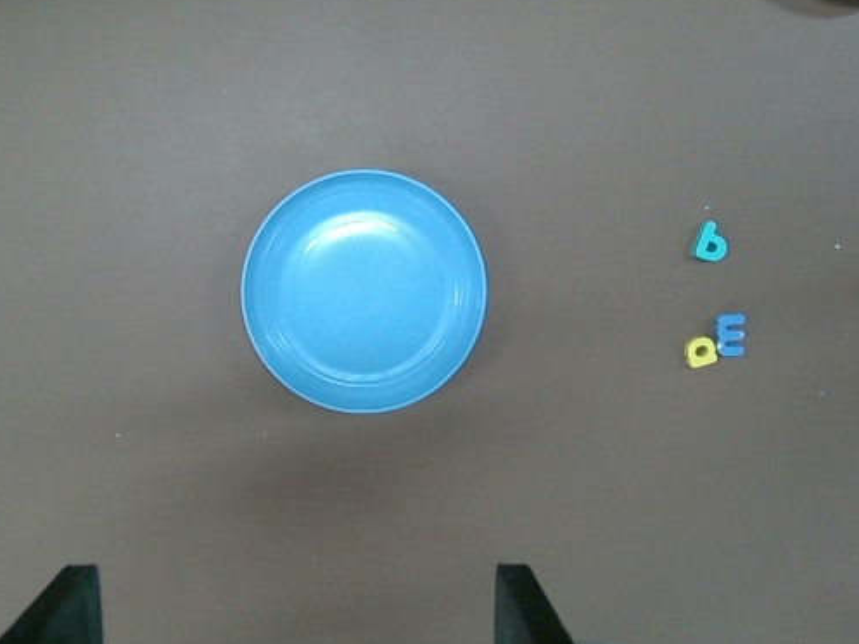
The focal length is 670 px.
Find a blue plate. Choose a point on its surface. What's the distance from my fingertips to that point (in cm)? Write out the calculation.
Where the fingertips would meet: at (300, 579), depth ≈ 16.4 cm
Blue plate: at (365, 277), depth ≈ 55.7 cm
Ahead = object depth − fingertip depth = 55.7 − 16.4 = 39.3 cm
Right of the fingertips ≈ 2.9 cm
Down from the fingertips ≈ -10.4 cm
Distance = √(ahead² + right² + down²) = √(39.3² + 2.9² + (-10.4)²) = 40.8 cm
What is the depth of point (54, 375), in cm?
56.5
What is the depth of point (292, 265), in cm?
55.3
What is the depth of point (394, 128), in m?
0.546
